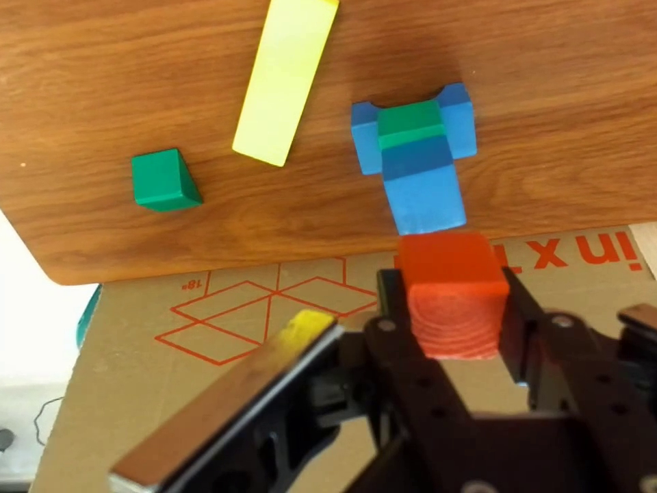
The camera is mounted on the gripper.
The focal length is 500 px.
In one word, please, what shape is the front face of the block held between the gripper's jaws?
Square

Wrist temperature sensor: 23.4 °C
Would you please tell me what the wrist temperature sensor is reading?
The wrist temperature sensor is reading 23.4 °C.

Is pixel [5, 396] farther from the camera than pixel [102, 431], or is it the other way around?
pixel [5, 396]

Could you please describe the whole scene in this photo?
A gripper is holding a red-orange block above a piece of cardboard with red printing on it. Beyond it is a brown wood-grain surface with a long yellow block, a green block on its own, and a small cluster of blue and green blocks. Part of a white area is visible at the left edge.

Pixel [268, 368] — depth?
about 0.108 m

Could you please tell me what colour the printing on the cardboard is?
Red or reddish-orange

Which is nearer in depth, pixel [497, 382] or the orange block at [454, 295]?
the orange block at [454, 295]

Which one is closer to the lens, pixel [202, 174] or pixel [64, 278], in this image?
pixel [202, 174]

